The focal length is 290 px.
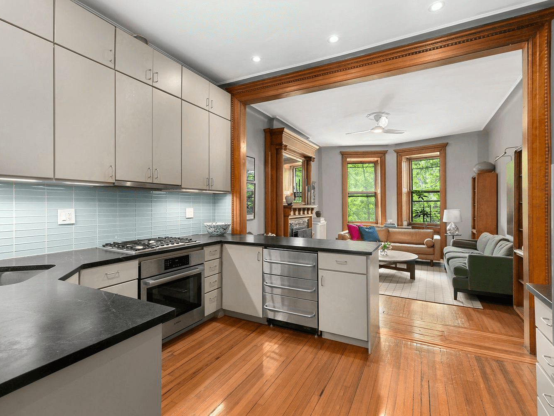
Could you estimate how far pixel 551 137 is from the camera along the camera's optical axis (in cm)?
229

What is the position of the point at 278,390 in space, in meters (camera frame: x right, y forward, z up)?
(0.01, 1.96, -1.22)

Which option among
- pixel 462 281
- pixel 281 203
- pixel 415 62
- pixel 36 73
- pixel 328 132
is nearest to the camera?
pixel 36 73

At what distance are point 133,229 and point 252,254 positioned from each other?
1187 millimetres

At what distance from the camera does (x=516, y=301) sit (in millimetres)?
3532

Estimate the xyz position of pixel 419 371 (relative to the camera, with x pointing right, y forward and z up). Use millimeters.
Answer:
(1055, 2201, -1209)

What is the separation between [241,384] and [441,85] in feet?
13.4

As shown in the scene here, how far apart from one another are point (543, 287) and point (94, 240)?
10.0 ft

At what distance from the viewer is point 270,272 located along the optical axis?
9.40ft

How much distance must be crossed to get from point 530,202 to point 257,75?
9.69 feet

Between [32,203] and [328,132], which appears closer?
[32,203]

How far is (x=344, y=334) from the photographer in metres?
2.56

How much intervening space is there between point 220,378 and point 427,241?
17.5 ft

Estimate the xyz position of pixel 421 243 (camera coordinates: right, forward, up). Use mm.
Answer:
(3089, 6354, -760)

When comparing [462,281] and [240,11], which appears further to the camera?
[462,281]

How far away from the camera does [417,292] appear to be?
424 cm

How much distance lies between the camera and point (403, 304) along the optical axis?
146 inches

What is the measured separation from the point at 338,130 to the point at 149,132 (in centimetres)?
428

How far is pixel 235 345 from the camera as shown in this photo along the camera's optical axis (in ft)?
8.36

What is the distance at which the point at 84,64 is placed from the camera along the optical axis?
205 centimetres

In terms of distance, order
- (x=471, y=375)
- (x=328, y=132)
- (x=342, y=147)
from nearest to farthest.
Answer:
(x=471, y=375) → (x=328, y=132) → (x=342, y=147)

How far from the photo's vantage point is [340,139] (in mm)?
6881

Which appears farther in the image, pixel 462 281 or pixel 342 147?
pixel 342 147
